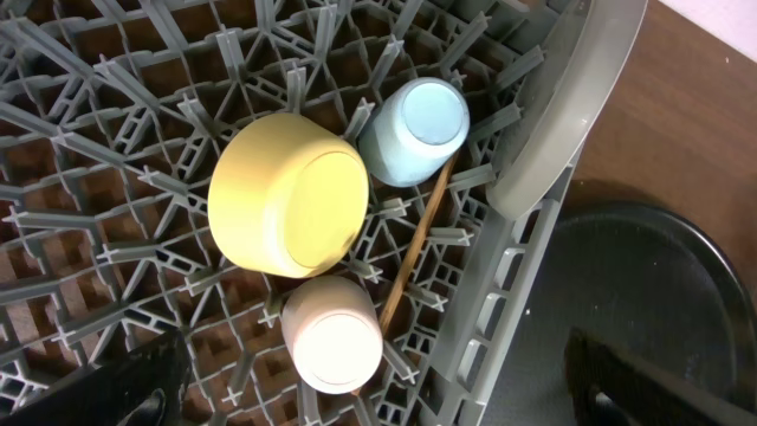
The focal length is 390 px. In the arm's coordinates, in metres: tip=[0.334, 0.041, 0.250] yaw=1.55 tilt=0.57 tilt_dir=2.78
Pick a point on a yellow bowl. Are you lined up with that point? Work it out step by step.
Yellow bowl: pixel (288, 197)
Going straight down, the gripper lands at: (321, 277)
Gap right in the image: about -0.025 m
Gap up in the image: about 0.053 m
Image right, in the arm's axes = (cos(yaw), sin(yaw)) = (cos(1.55), sin(1.55)) = (0.021, 1.000)
Image up, in the arm's axes = (-sin(yaw), cos(yaw)) = (-1.000, 0.021)
Move = gap right * image right + gap up * image up = -0.025 * (0.021, 1.000) + 0.053 * (-1.000, 0.021) = (-0.054, -0.024) m
Target = tip + move = (0.334, 0.041) + (-0.054, -0.024) = (0.280, 0.017) m
Length of the move = sqrt((-0.054)^2 + (-0.024)^2) = 0.059 m
Lined up (within 0.02 m)? 0.059 >= 0.02, so no
